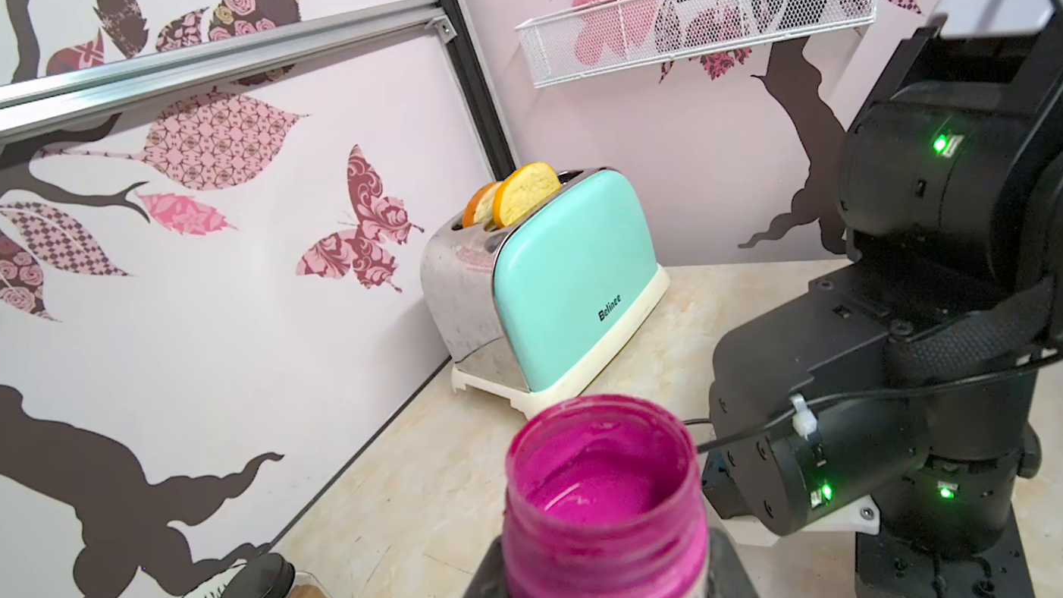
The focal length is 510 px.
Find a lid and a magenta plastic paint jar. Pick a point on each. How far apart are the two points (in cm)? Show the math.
Lid: pixel (258, 590), depth ~ 33.7 cm
Magenta plastic paint jar: pixel (606, 546), depth ~ 6.5 cm
Offset across the image ~ 28.0 cm
Depth offset = 33.7 - 6.5 = 27.2 cm
Distance = sqrt(offset across the image**2 + depth offset**2) = sqrt(28.0**2 + 27.2**2) = 39.0 cm
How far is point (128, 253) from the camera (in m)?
0.470
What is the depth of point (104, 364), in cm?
45.4
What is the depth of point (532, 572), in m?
0.071
